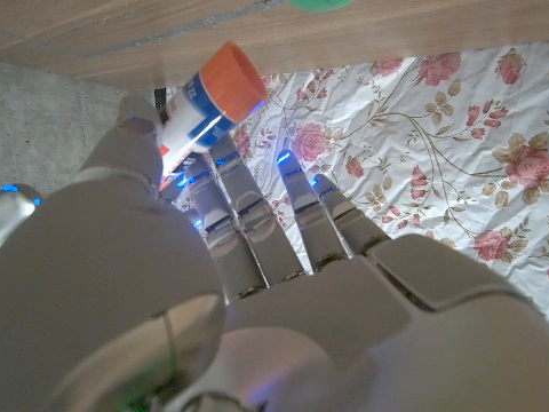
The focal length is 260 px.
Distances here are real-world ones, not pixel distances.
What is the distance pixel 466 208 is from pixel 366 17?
32.6cm

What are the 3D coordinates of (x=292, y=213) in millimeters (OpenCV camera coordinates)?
(45, 17, 626)

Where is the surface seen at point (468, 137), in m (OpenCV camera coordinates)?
(0.323, -0.104, 0.415)

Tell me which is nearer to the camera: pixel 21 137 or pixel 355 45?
pixel 355 45

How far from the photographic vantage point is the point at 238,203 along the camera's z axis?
0.12 meters

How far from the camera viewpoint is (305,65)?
52.0cm

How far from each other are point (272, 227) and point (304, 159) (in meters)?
0.49

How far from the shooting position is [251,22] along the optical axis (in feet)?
1.16

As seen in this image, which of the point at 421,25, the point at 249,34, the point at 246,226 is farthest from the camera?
the point at 249,34

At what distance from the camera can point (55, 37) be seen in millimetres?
434

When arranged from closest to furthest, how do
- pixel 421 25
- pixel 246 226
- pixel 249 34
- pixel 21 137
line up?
pixel 246 226 → pixel 421 25 → pixel 249 34 → pixel 21 137

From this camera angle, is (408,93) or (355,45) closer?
(355,45)

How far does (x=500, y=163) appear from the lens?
1.295ft

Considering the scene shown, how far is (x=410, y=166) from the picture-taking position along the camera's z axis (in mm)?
469

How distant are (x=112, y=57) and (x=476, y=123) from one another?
675mm

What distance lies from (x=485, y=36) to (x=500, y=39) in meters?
0.03

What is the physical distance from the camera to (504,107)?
39.0cm

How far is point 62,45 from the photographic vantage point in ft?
1.54

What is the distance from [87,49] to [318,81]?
0.44 metres

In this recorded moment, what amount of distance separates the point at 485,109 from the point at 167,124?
49.4cm

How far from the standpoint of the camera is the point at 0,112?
59.7 cm

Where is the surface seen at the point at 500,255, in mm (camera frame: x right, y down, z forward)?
(374, 76, 407)

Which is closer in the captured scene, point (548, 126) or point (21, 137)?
point (548, 126)
